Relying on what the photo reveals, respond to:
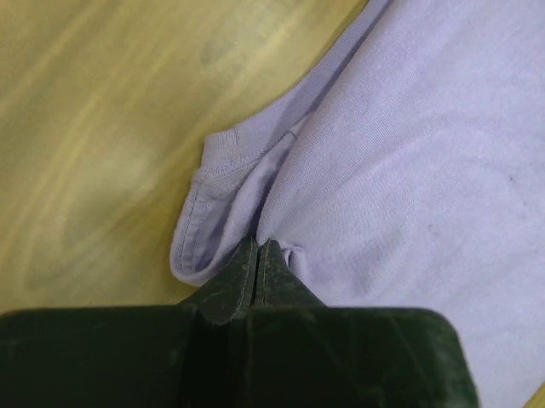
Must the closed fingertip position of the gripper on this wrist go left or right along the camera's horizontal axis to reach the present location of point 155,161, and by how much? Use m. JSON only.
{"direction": "left", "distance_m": 0.045}

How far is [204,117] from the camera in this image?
0.470 feet

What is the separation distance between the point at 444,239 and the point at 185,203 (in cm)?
12.8

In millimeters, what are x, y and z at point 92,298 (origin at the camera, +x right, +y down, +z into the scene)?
(-80, 39, 145)

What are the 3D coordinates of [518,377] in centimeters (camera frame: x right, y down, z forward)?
(15.0, 10.4, 20.3)

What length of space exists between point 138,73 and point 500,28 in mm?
163

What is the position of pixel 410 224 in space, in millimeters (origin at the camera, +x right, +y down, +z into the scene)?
(65, 8, 159)

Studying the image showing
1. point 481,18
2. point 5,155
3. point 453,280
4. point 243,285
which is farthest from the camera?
point 453,280

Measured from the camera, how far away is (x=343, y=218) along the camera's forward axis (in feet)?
0.48

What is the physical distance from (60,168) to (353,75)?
12.6 centimetres

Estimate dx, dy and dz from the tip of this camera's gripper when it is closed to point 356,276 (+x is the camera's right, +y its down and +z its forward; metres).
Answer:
(0.044, 0.016, 0.006)

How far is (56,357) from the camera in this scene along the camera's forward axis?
30 millimetres

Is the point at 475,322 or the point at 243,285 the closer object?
the point at 243,285

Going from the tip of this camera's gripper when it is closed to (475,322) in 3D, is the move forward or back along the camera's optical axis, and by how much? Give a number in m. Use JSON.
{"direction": "forward", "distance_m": 0.036}

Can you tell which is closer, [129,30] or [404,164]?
[129,30]

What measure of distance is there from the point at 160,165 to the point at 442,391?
0.14 metres

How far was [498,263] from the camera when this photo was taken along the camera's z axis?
0.595 ft

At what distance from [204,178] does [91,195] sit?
0.05m

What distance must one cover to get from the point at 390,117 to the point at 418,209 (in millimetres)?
46

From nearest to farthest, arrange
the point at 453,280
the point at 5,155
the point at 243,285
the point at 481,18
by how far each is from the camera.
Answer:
the point at 243,285 < the point at 5,155 < the point at 481,18 < the point at 453,280

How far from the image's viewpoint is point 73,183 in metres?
0.14

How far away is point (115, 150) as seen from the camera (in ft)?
0.45

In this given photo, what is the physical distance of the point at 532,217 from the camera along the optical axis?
18.0cm

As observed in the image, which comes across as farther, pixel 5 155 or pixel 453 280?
pixel 453 280

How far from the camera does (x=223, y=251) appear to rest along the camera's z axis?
0.14 m

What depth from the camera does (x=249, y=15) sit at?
140mm

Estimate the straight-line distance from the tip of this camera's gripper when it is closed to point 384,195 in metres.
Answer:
0.06
